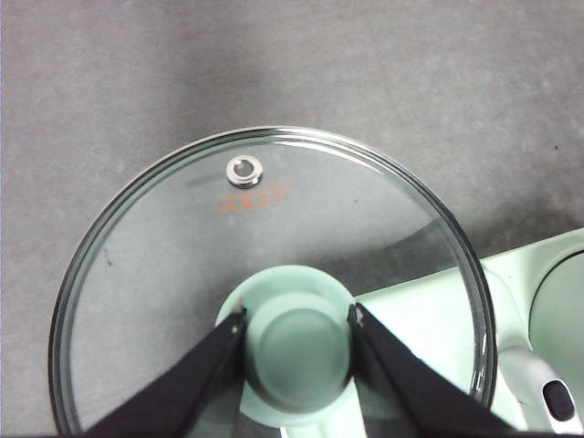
What's the depth to the surface at (11, 135)? Report lengths in cm. Round it. Approx. 38 cm.
Using depth, how far is the surface at (538, 64) from the surface at (307, 238)? Report lengths in cm. Round it. Approx. 32 cm.
Let me know the depth of the surface at (538, 64). Report lengths in cm. Round it. Approx. 46 cm.
